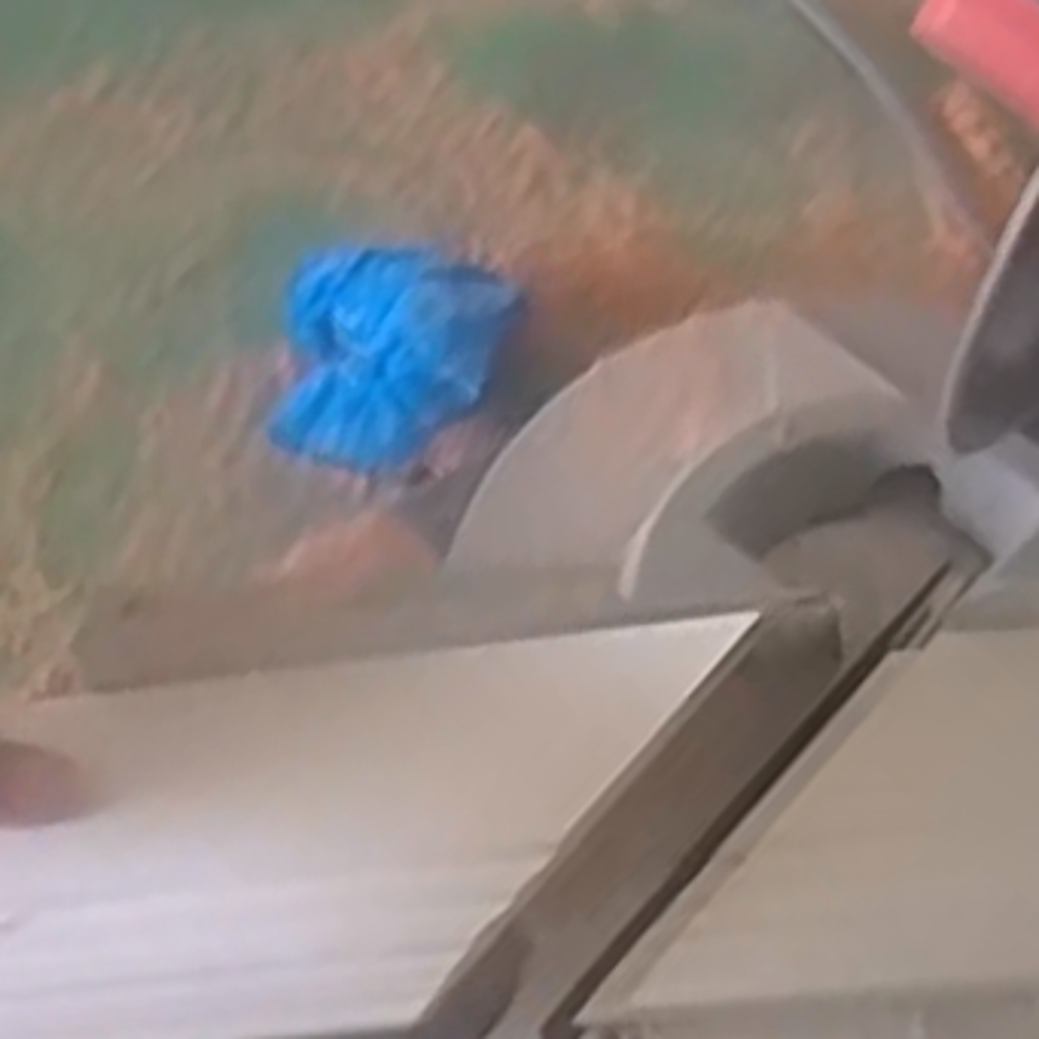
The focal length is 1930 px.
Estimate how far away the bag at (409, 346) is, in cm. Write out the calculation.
Edge pixels: (284, 317), (515, 317)
Physical size ≈ 8.0 cm
Size in the image = 515 - 284 = 231 px
Distance = focal length · physical size / size in the image = 1930 · 8.0 / 231 = 66.8 cm
